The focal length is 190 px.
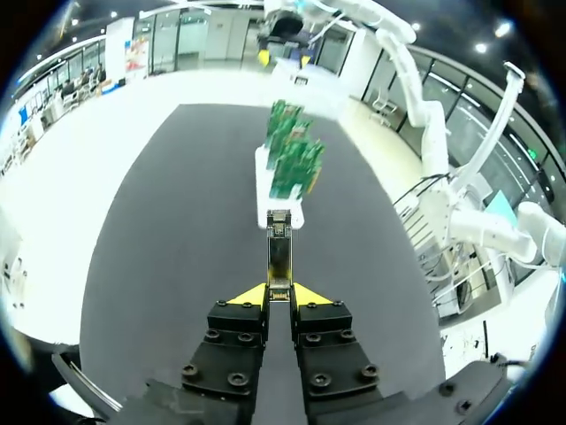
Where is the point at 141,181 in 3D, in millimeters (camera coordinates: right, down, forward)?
(-309, -75, 313)

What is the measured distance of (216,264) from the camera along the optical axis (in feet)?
0.851

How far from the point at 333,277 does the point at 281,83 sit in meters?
2.703

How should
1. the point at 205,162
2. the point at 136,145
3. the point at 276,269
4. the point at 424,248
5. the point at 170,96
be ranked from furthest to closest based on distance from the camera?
the point at 170,96
the point at 136,145
the point at 424,248
the point at 205,162
the point at 276,269

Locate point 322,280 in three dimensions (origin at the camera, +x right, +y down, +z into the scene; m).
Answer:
(0.061, 0.104, 0.284)

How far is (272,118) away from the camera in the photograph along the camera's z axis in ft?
1.100

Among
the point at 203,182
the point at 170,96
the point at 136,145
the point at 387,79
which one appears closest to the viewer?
the point at 203,182

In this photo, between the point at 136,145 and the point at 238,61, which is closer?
the point at 136,145

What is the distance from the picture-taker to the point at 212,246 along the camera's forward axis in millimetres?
276

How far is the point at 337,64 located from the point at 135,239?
5779mm

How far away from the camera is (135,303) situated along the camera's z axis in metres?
0.181

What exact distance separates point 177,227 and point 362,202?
0.407m

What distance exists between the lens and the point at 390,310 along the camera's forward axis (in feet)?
0.881

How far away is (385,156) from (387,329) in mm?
3008

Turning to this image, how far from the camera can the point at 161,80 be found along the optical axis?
10.176 ft

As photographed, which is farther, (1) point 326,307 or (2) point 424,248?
(2) point 424,248

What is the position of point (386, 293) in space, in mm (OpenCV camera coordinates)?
(190, 146, 289)

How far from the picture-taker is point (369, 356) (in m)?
0.210

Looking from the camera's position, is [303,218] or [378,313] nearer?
[378,313]

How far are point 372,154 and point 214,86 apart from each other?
328.9 cm

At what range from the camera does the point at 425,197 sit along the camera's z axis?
594 millimetres

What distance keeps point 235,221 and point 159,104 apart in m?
3.294

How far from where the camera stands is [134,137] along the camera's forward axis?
156.6cm
